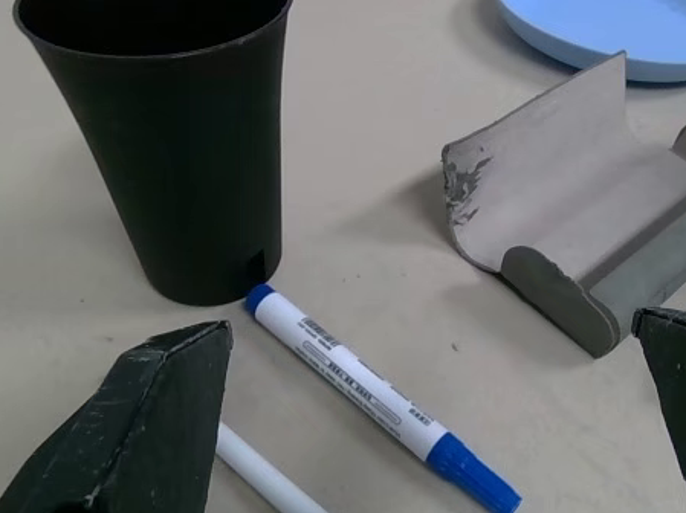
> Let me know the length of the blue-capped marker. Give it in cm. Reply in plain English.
The object referred to as the blue-capped marker is roughly 12.1 cm long.
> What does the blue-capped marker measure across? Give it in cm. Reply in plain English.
The estimated width of the blue-capped marker is 1.2 cm.
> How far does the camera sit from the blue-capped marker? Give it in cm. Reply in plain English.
The blue-capped marker lies at roughly 21.1 cm from the camera.
